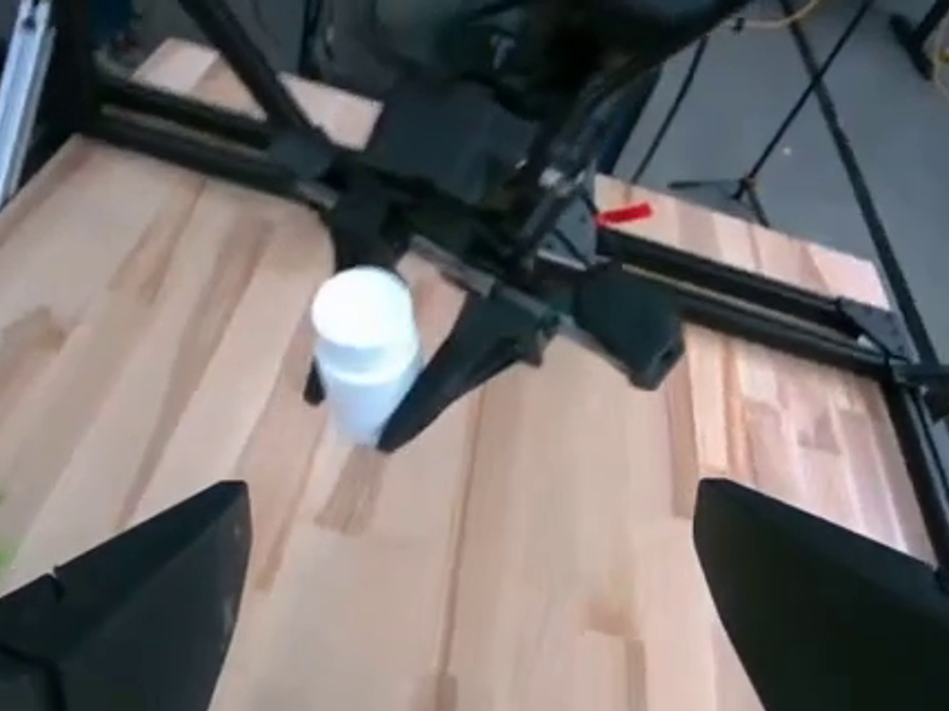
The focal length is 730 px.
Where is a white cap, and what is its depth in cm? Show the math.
Location: (365, 325)
Opposite edges: (356, 267), (370, 373)
Span in pixels = √((370 − 356)² + (373 − 267)²) = 107 px
Physical span ≈ 4.0 cm
Distance from the camera = focal length × physical span ÷ span in pixels = 730 × 4.0 ÷ 107 = 27.3 cm
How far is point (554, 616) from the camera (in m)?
0.425
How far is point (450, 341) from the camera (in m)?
0.284
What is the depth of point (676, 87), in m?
2.791
